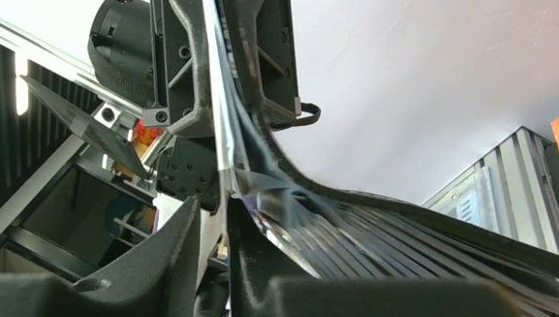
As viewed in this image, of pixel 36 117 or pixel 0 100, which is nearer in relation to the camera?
pixel 0 100

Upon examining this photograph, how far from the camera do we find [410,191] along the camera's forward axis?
0.742 metres

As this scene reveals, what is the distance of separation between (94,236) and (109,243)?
0.607 ft

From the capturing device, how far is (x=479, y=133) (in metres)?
0.637

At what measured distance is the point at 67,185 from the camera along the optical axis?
4446 millimetres

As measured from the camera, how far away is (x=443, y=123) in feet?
2.098

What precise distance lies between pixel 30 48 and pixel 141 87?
1.872 ft

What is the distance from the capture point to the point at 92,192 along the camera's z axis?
449.4 cm

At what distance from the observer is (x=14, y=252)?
3.666 m

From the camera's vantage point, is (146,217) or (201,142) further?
(146,217)

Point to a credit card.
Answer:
(215, 98)

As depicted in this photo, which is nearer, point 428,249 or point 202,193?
point 428,249

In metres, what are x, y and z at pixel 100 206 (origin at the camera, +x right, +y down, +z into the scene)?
(-2.011, 0.535, 4.476)

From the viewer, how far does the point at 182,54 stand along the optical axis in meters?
0.193

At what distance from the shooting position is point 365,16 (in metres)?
0.563

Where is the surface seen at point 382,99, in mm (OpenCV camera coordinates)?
(150, -88, 637)

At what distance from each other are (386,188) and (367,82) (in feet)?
0.701

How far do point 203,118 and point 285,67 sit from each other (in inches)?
2.34
